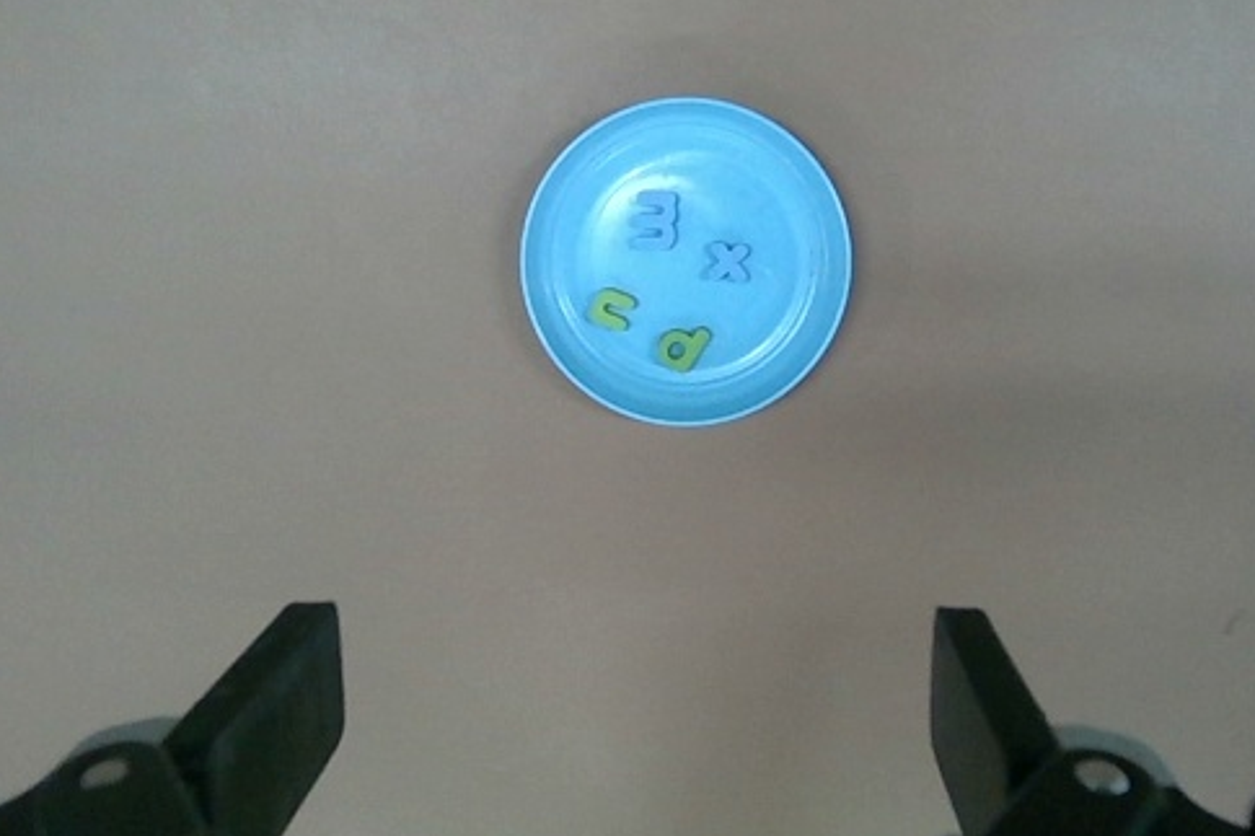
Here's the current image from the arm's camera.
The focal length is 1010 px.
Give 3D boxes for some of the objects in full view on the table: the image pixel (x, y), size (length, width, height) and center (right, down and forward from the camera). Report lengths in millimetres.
1. blue plate: [687, 262], [196, 194, 20], [37, -96, 615] mm

